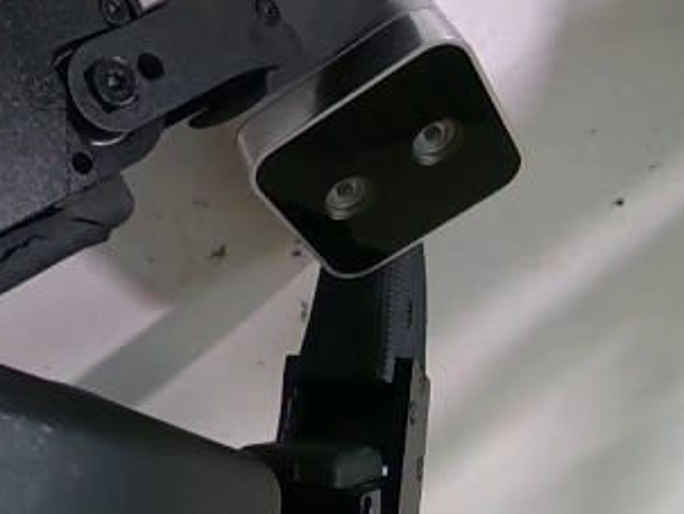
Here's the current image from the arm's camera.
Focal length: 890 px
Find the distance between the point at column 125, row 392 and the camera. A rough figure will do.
22 centimeters

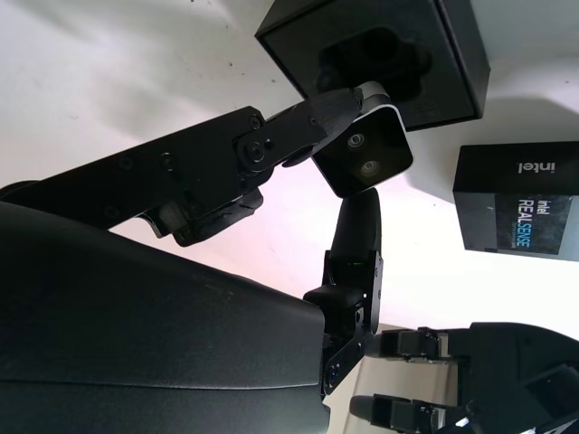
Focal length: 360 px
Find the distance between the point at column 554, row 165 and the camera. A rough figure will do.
21 centimeters

